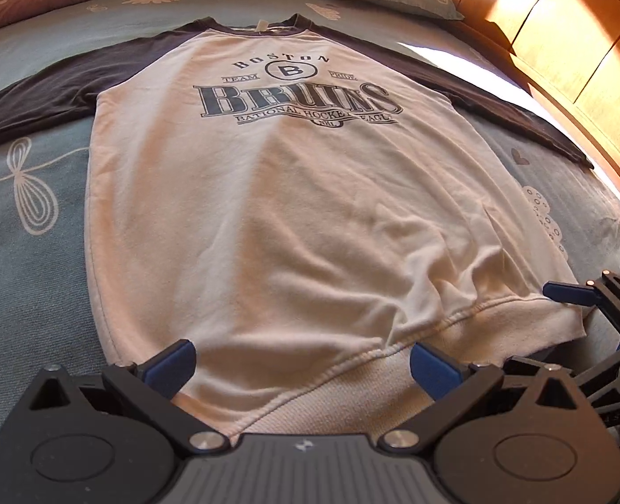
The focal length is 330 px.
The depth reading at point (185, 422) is 6.4 cm.
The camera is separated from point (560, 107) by 60.7 cm.
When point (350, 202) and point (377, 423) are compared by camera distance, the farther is point (350, 202).
